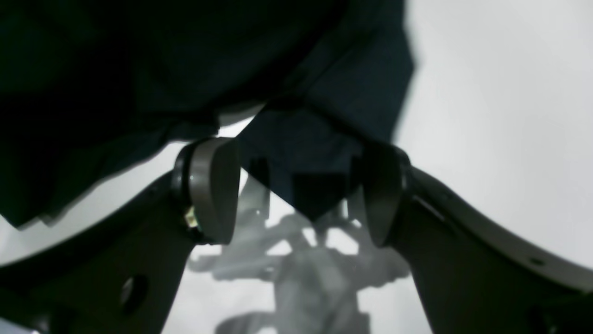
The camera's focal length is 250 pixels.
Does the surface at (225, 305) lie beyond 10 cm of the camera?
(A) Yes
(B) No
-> A
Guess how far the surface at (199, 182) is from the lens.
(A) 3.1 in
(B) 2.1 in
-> A
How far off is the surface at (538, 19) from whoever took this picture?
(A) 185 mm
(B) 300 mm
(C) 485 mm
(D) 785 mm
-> A
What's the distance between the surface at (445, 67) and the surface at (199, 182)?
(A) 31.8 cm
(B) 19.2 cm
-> B
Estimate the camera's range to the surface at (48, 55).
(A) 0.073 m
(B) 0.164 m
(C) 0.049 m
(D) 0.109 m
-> B
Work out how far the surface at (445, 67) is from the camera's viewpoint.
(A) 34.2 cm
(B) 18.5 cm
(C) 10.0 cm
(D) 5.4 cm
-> B
